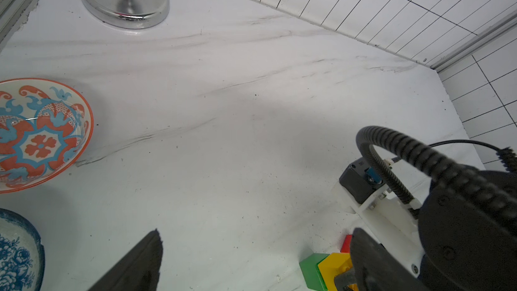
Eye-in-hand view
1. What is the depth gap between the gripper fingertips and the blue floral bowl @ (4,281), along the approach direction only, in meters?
Roughly 0.052 meters.
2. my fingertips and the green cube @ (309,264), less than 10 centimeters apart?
no
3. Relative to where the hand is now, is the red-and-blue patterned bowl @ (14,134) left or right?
Left!
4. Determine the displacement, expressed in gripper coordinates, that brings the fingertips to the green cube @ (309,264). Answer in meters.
The fingertips will meet the green cube @ (309,264) after a gripper-frame move of 0.087 meters to the right, 0.219 meters down and 0.117 meters forward.
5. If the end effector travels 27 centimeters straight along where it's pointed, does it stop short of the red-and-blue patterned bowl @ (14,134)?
no
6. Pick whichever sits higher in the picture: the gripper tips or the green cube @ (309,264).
The gripper tips are higher in the picture.
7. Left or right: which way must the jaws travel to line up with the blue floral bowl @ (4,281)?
Left, judging by the image.
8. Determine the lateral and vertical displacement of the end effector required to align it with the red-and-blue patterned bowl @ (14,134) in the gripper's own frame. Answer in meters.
The gripper should go 0.270 meters to the left and 0.037 meters down.
